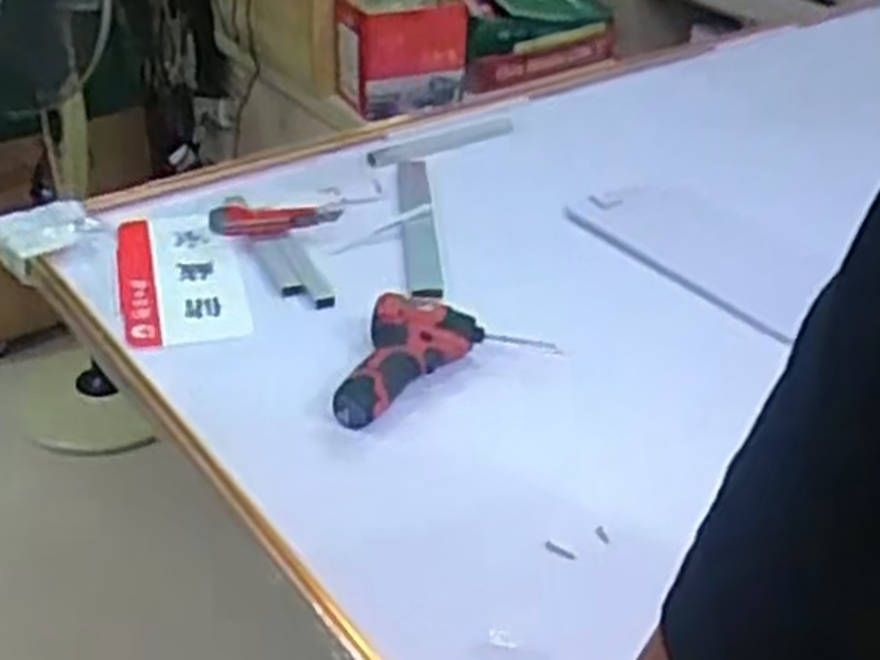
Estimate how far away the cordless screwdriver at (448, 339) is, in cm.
112.2
